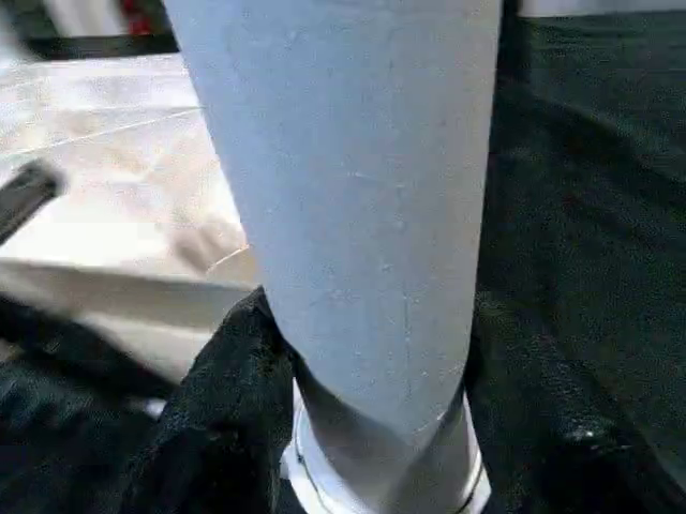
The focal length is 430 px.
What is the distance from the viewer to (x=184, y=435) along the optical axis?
6.4cm

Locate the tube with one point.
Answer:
(354, 192)
